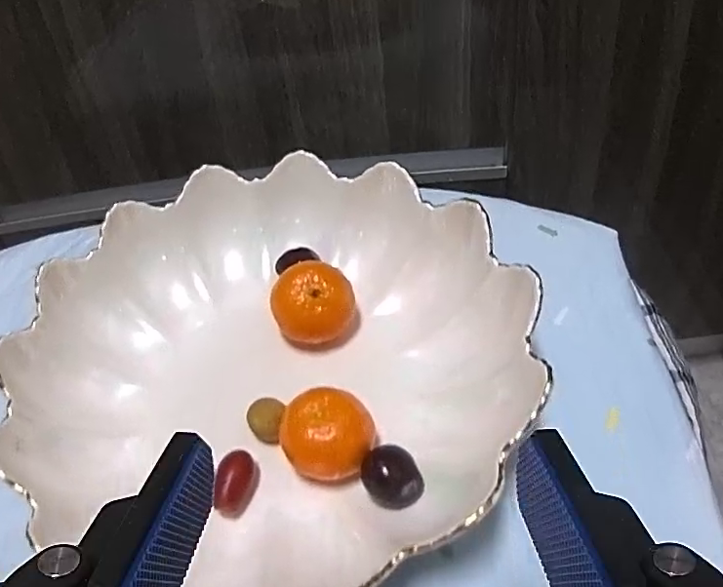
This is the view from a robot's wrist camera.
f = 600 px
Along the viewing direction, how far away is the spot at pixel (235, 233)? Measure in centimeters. 38
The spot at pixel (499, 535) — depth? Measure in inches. 10
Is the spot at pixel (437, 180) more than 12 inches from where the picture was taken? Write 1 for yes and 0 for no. 1
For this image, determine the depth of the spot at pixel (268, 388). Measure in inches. 13
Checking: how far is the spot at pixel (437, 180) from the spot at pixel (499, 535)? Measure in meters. 0.40
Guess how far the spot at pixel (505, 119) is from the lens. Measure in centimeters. 55
